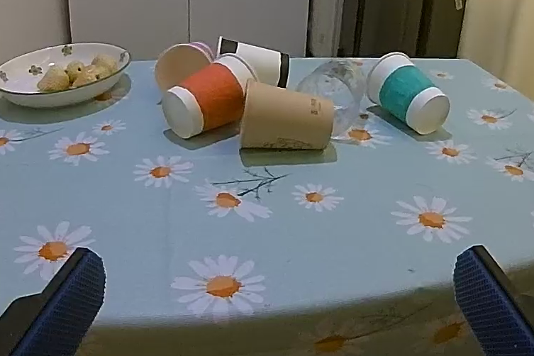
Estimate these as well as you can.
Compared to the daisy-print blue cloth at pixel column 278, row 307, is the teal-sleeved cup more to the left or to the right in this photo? Right
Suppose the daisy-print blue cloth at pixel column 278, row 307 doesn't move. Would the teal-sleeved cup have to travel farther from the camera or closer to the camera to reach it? Closer
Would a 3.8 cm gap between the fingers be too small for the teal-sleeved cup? Yes
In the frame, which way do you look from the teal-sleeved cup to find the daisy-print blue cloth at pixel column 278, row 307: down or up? Down
